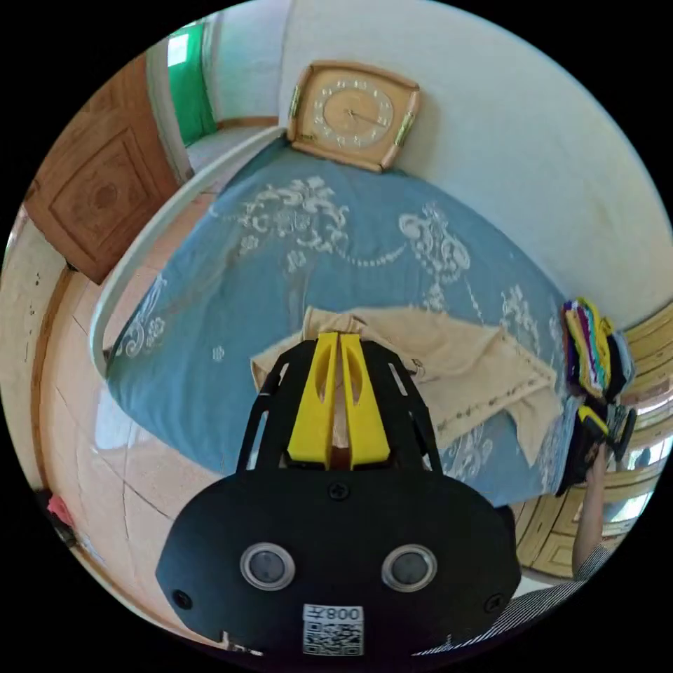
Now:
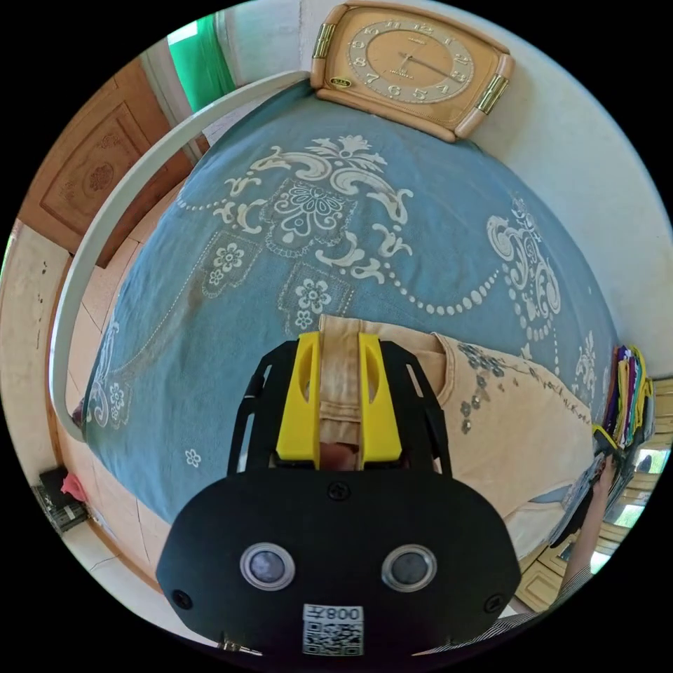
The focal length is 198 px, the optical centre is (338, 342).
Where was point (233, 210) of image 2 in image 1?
[250, 220]
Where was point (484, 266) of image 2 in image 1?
[394, 241]
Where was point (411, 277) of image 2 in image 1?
[348, 248]
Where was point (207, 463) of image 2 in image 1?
[229, 353]
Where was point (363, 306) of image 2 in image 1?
[322, 263]
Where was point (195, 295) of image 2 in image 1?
[230, 259]
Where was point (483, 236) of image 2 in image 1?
[395, 226]
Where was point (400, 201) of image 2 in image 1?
[341, 214]
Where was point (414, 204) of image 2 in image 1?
[349, 214]
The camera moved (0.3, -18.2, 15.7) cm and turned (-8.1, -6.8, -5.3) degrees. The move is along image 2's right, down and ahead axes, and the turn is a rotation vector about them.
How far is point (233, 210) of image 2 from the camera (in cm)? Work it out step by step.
In image 1: (250, 220)
Lens distortion: too large to triangulate
Estimated depth ≈ 20.2 cm
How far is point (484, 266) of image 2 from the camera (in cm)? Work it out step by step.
In image 1: (394, 241)
Lens distortion: too large to triangulate
Estimated depth ≈ 23.1 cm
